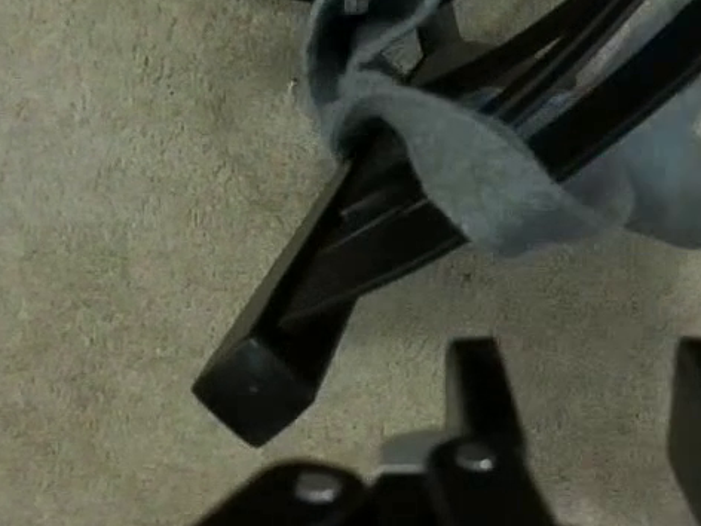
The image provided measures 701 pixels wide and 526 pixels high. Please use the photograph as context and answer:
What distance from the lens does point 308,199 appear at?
4.027 ft

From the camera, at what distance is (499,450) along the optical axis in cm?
12.8

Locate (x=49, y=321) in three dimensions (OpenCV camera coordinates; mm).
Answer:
(-372, 74, 1368)

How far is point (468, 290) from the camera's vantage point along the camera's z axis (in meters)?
1.190

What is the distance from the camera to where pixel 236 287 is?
1.277 metres

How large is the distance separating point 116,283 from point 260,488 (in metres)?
1.237

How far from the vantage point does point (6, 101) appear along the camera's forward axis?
4.337 feet

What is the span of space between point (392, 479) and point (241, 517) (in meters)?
0.023

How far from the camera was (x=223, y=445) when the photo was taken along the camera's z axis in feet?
4.357

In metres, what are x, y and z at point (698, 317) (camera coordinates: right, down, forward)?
(0.363, 0.057, 1.117)

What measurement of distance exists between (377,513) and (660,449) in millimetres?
1102

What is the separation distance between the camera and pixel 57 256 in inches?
52.95

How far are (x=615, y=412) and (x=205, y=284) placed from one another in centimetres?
49.3

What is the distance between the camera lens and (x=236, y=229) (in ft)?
4.139

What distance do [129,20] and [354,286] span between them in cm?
102.4

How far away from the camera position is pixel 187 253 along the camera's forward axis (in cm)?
128.8

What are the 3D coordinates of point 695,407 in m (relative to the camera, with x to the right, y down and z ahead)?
(0.050, 0.021, 0.154)

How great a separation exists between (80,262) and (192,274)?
14.8cm
